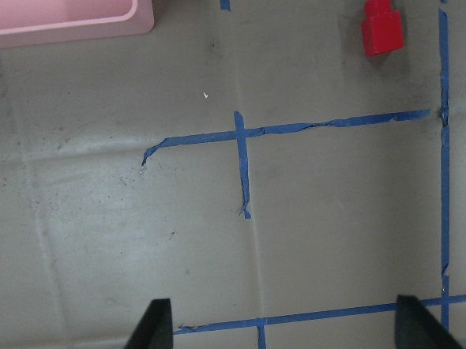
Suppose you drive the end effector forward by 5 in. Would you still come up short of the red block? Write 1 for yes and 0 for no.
1
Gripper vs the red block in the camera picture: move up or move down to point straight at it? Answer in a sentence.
Move the hand up.
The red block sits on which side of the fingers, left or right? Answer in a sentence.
It's right for the red block.
